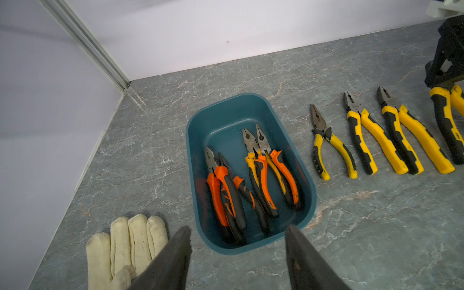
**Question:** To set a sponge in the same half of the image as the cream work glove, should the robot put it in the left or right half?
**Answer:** left

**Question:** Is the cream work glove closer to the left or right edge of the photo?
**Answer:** left

